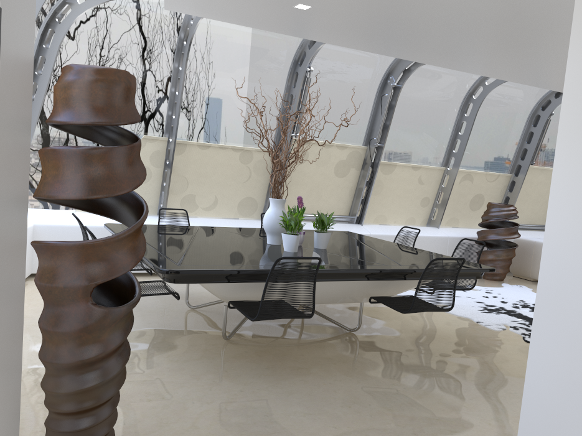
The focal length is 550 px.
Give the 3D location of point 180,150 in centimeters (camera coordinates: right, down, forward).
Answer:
(-142, -87, 711)

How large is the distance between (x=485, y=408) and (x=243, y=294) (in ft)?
6.25

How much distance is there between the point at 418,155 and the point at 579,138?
667 cm

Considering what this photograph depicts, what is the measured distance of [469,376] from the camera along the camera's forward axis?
168 inches

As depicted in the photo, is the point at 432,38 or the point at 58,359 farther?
the point at 432,38

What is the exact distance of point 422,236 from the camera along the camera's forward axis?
876 centimetres

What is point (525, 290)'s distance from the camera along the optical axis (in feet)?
26.7

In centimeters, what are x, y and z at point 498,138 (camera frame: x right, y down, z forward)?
(351, -135, 940)

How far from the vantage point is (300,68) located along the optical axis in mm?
7205

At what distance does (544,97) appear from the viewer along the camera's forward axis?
9249 millimetres

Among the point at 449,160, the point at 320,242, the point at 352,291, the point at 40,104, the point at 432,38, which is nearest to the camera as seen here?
the point at 352,291

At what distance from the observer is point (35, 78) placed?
19.9 feet

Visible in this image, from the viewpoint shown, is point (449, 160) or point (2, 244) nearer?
point (2, 244)

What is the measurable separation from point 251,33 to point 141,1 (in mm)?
1372

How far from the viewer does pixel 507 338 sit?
5483mm

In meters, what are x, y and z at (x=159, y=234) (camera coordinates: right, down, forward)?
(-1.24, 0.16, 5.19)

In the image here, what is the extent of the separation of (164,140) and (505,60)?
4147mm

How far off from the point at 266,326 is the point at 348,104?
13.2ft

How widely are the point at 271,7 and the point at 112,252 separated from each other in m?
3.38

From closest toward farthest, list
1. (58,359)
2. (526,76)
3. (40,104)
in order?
1. (58,359)
2. (40,104)
3. (526,76)

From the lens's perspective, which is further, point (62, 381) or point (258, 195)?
point (258, 195)

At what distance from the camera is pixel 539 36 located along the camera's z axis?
519 cm

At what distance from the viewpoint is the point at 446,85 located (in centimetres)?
843
